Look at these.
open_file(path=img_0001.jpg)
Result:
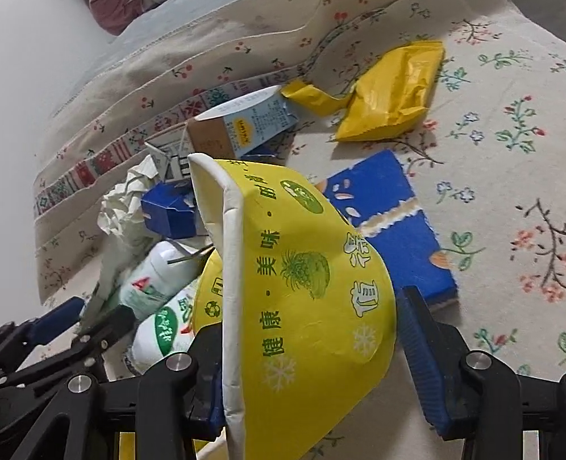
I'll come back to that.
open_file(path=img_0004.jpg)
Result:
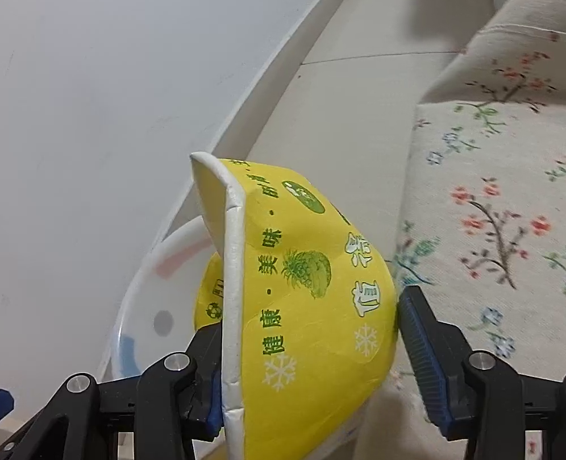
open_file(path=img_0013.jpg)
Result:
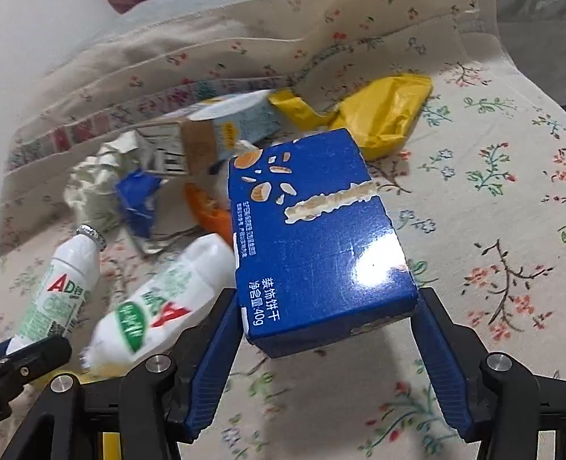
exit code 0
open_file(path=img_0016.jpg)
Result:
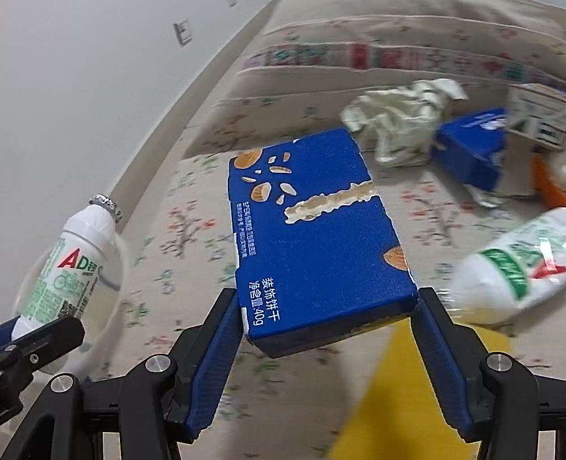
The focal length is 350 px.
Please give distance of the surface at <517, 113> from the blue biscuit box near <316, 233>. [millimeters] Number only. 170
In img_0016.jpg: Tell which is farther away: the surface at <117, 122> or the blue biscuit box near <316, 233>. surface at <117, 122>
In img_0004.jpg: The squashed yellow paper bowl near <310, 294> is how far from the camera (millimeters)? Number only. 95
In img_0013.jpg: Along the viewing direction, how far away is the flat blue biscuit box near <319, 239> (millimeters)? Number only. 123
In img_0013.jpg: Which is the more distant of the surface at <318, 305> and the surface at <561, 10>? surface at <561, 10>
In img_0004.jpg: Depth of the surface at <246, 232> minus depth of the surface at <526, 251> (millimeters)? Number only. -50
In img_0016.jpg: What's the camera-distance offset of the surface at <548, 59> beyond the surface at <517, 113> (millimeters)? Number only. 39
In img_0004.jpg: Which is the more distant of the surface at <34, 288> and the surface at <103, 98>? surface at <103, 98>
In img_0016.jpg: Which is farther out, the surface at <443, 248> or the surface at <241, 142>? surface at <241, 142>
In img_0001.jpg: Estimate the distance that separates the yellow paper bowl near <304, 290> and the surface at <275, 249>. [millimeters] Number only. 14
